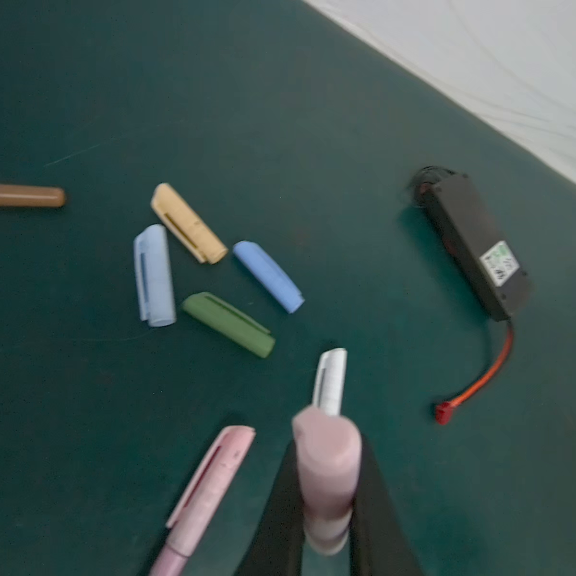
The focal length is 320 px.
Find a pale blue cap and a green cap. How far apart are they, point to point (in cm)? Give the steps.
Pale blue cap: at (154, 274), depth ≈ 18.8 cm
Green cap: at (228, 324), depth ≈ 19.7 cm
Difference across the image ≈ 5.0 cm
Depth difference = 19.7 − 18.8 = 0.9 cm
Distance = √(difference across the image² + depth difference²) = √(5.0² + 0.9²) = 5.1 cm
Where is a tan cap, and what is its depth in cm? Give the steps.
Location: (187, 222)
Edge pixels: (154, 190), (218, 261)
Apparent size = √((218 − 154)² + (261 − 190)²) = 96 px
Physical size ≈ 5.9 cm
Distance = focal length × physical size / apparent size = 320 × 5.9 / 96 = 19.7 cm
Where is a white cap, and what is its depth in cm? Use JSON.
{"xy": [331, 382], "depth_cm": 21.4}
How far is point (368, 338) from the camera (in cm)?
25.1
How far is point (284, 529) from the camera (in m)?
0.064
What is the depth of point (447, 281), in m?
0.316
